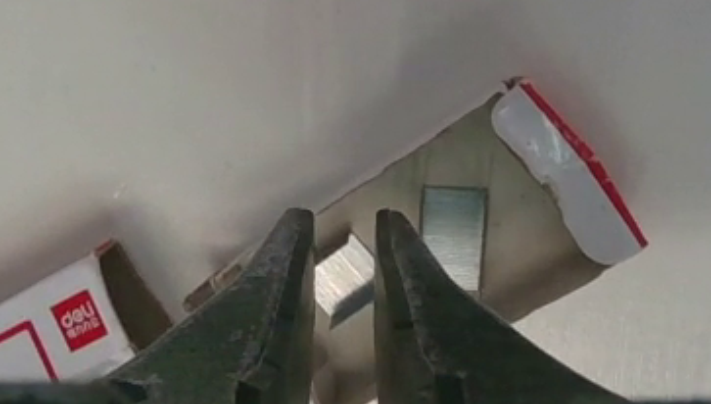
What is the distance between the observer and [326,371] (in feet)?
0.57

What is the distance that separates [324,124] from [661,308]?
0.242 feet

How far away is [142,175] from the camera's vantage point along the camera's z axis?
6.74 inches

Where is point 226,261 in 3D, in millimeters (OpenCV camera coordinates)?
(-27, 12, 174)

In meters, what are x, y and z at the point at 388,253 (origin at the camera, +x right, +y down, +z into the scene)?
(0.005, 0.007, 0.119)

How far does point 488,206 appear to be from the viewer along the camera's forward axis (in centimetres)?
15.9

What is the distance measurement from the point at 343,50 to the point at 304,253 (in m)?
0.05

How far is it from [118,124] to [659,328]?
0.373 ft

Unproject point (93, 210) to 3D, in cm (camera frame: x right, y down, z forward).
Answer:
(-5.5, 0.2, 17.6)

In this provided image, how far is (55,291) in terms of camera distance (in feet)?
0.55

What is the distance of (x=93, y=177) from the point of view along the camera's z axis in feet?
0.57

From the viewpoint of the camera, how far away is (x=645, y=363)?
168 millimetres

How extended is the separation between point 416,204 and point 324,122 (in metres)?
0.02

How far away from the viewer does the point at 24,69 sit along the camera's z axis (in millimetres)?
168

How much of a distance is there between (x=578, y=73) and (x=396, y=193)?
40 millimetres

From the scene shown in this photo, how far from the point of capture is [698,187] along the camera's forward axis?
155 mm

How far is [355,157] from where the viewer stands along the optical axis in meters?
0.16
